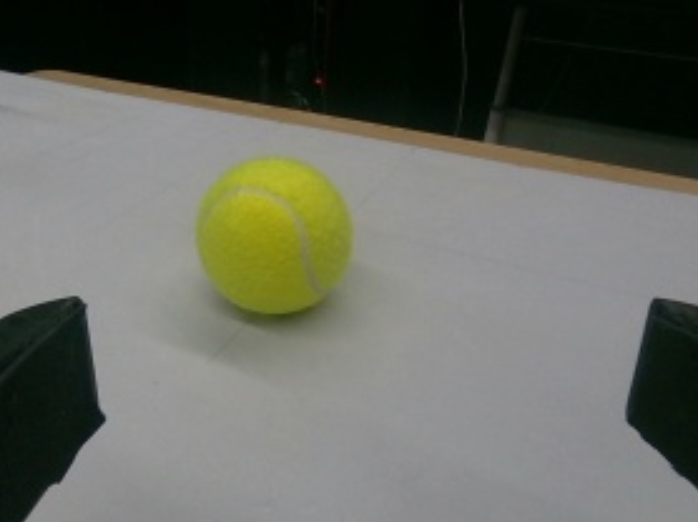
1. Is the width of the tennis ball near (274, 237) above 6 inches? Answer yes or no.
no
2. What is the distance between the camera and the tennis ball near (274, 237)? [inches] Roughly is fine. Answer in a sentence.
The tennis ball near (274, 237) sits about 8 inches away.
